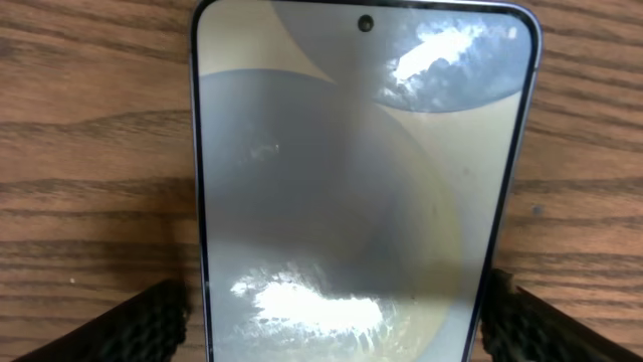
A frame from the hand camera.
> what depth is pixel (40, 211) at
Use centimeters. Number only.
8.9
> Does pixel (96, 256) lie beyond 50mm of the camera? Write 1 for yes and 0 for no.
1
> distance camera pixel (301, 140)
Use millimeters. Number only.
79
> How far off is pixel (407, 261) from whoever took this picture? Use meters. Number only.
0.088
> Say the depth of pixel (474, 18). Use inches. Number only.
2.9
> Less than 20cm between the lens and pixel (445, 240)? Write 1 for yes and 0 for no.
1
